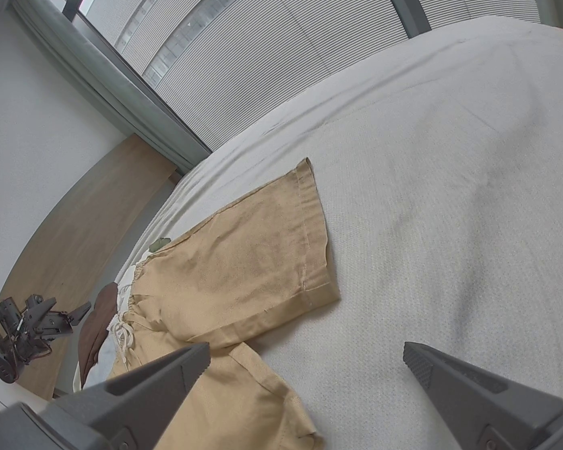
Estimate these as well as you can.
Could you work out the distance between pixel (395,91) and pixel (282,224) in cm?
Roughly 30.6 cm.
Give me the range from the camera to pixel (392,383). Measure in cm.
Somewhere near 8.0 cm.
Who is nearer to the camera, pixel (189,283) or pixel (211,298)?
Pixel (211,298) is the nearer one.
How far is pixel (181,269) located from pixel (392,383) in cm?
34.1 cm
Please report the distance between the lens and pixel (282,224). Measure in cm.
Its depth is about 23.3 cm.
Please verify whether the lens is less than 70 cm from pixel (181,269).
yes
is pixel (395,91) more distant from the lens than pixel (418,225)
yes
